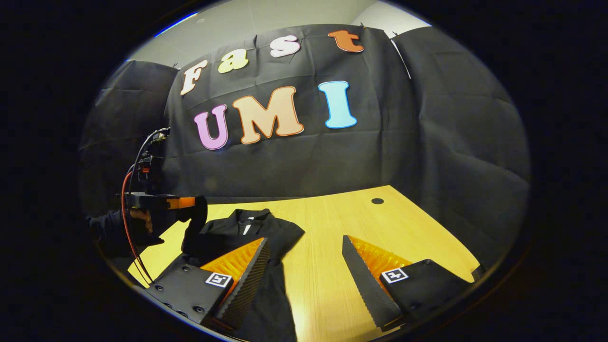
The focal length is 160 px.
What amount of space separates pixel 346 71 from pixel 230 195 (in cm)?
110.7

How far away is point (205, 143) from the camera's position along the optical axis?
2.782 feet

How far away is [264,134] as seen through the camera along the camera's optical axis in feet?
2.60

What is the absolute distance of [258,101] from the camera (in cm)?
71.7

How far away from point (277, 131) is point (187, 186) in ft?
2.80

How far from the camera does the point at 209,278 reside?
6.4cm

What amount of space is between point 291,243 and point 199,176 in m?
0.90

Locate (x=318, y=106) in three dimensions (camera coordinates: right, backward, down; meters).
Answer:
(0.087, -0.695, -0.458)

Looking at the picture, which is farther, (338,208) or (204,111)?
(204,111)

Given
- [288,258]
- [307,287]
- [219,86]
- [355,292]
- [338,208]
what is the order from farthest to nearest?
[219,86]
[338,208]
[288,258]
[307,287]
[355,292]

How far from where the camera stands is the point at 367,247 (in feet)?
0.38

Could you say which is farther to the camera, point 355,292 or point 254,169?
point 254,169

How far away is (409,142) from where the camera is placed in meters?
0.69

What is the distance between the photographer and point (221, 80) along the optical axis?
67.4cm

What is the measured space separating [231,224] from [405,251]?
0.61 metres

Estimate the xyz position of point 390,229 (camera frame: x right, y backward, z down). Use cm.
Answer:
(27.6, -40.7, 15.0)

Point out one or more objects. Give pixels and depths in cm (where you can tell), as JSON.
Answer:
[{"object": "table", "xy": [342, 223], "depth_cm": 49.3}, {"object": "dark sleeve", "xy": [113, 227]}, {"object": "jacket", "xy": [270, 232], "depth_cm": 49.6}]

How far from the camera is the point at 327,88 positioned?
648mm
